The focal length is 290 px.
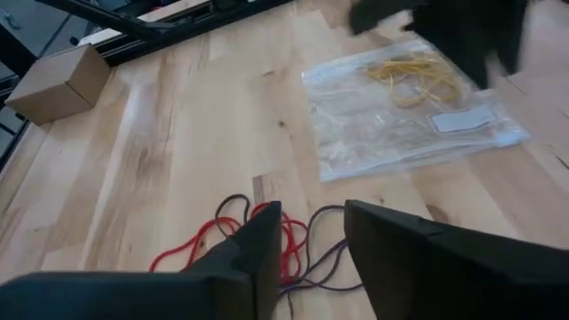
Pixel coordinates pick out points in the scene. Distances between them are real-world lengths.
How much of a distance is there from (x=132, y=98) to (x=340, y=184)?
344 mm

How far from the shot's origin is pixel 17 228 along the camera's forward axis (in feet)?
1.040

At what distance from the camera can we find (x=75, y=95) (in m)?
0.411

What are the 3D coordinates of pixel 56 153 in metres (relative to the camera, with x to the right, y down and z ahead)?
(-0.312, -0.012, 0.387)

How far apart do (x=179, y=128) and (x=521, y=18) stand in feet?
1.109

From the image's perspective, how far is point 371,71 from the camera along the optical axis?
31.5 cm

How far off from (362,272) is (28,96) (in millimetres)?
518

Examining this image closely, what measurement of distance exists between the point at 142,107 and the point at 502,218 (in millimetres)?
417

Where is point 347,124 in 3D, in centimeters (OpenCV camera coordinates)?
(6.0, -3.7, 27.9)

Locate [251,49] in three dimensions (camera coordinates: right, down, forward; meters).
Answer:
(-0.050, -0.161, 0.411)

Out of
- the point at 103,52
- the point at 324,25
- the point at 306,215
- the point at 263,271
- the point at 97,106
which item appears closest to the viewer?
the point at 263,271

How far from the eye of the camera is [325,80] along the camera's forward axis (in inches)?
12.85

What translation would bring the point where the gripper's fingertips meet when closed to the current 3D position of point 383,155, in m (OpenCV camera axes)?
(0.074, -0.024, 0.139)

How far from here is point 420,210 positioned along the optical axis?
8.31 inches

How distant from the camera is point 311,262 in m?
0.210

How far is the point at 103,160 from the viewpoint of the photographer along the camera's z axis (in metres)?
0.350

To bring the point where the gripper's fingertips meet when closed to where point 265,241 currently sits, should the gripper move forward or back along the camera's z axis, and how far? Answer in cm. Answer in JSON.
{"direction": "back", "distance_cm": 3.4}

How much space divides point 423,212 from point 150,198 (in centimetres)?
25.1

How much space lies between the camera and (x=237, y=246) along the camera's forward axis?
0.070m

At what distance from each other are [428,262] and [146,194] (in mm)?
294

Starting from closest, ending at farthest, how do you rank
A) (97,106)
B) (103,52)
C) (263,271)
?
1. (263,271)
2. (97,106)
3. (103,52)

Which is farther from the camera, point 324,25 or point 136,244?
point 324,25

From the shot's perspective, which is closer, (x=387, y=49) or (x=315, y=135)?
(x=315, y=135)

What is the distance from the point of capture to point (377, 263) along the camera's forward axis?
75mm

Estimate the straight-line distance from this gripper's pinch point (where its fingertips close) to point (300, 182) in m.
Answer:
0.145

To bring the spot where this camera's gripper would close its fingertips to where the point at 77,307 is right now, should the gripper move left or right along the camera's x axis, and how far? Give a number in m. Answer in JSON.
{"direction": "left", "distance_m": 0.037}

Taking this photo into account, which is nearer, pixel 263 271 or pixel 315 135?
pixel 263 271
